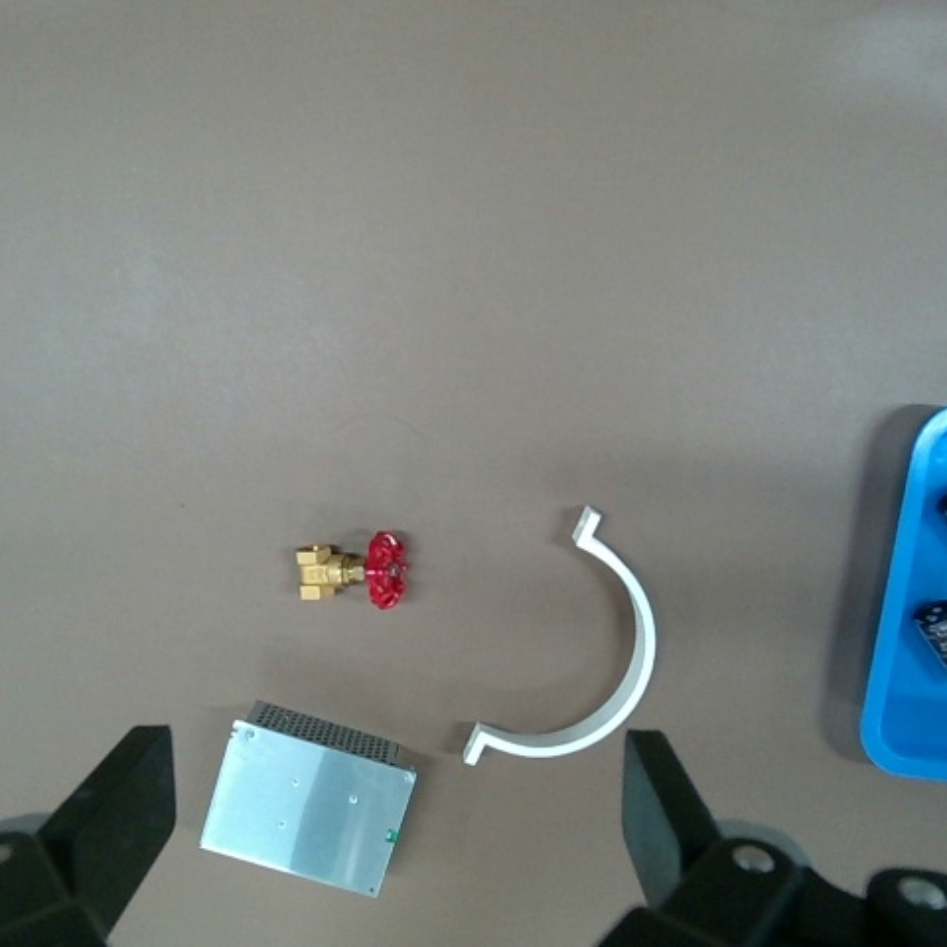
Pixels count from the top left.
Question: If I'm the end effector, what's the offset to the grey metal box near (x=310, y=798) from my fingertips? A rough figure will do.
Answer: Roughly 3 in to the left, 7 in down and 13 in forward.

Question: Give me the side offset to the red-handled brass valve near (x=328, y=571), measured from the fingertips. A rough figure will do.
Answer: Probably 3 in to the left.

Question: Check whether the red valve near (x=385, y=557) lies right of the TCP.
Answer: no

Question: Range to the red valve near (x=385, y=557)? A rough figure will do.
Answer: About 20 in.

Question: If the gripper moves 10 in in the direction it points, is it still short of the red-handled brass valve near (x=328, y=571), or not?
Answer: yes

